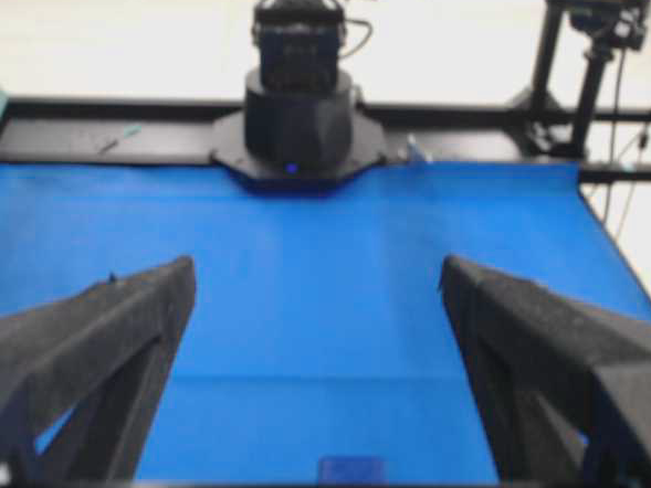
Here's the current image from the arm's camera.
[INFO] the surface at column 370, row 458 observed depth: 0.405 m
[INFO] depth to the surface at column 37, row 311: 0.118 m
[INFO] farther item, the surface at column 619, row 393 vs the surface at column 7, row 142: The surface at column 7, row 142
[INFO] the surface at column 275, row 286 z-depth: 0.620 m
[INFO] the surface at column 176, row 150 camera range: 0.819 m
